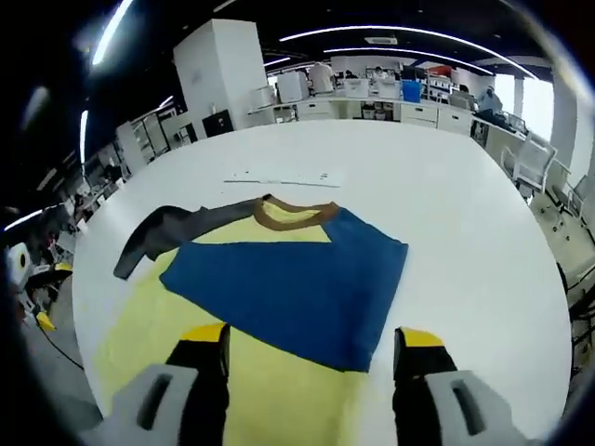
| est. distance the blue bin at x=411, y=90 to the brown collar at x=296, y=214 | 86.4 inches |
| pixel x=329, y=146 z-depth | 19.9 inches |
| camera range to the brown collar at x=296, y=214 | 11.3 inches |
